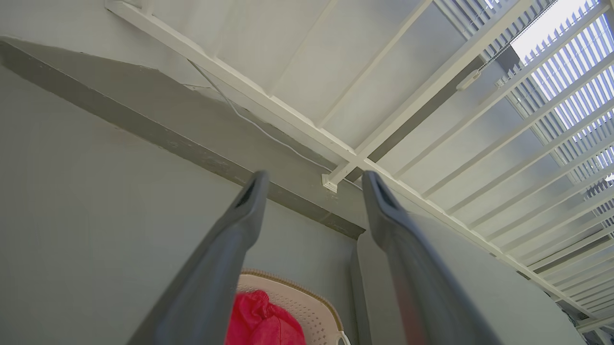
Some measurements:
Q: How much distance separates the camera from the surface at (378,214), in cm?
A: 8.3 cm
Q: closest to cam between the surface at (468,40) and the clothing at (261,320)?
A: the clothing at (261,320)
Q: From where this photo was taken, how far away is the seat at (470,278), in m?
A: 0.546 m
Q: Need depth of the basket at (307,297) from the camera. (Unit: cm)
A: 50.2 cm
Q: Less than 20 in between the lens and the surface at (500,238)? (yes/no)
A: no
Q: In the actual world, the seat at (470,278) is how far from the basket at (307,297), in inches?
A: 15.5 in
